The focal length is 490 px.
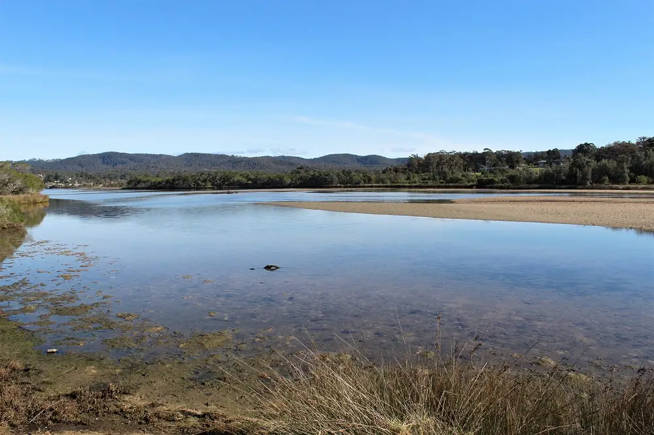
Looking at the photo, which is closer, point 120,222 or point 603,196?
point 120,222

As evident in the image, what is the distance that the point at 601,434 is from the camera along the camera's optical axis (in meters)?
3.46

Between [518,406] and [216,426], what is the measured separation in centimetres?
269

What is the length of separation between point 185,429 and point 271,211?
34250mm

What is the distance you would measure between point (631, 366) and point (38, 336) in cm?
869

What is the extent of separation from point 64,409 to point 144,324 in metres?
3.66

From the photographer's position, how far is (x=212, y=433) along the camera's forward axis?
4.43m

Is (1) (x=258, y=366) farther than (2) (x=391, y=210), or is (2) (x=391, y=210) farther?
(2) (x=391, y=210)

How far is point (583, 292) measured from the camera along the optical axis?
10.7 m

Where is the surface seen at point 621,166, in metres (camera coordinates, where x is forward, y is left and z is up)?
(76.62, -46.23, 8.06)

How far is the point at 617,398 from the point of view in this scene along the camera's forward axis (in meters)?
4.41

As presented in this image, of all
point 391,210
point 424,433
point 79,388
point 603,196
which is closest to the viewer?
point 424,433

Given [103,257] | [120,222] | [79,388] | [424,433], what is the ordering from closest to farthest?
[424,433]
[79,388]
[103,257]
[120,222]

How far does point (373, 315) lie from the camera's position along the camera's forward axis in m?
9.04

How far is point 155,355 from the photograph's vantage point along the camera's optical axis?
22.8 feet

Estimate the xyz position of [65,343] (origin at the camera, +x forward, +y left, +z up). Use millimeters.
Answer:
(7449, 3986, -1930)

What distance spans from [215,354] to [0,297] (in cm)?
635

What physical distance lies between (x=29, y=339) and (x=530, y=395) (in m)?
7.27

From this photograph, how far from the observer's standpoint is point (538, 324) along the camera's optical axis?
840cm

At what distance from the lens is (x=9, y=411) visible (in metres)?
4.77

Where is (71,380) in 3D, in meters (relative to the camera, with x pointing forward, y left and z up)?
(5.93, 3.10, -1.98)

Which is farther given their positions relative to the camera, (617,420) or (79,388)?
(79,388)

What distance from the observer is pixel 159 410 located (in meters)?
5.08
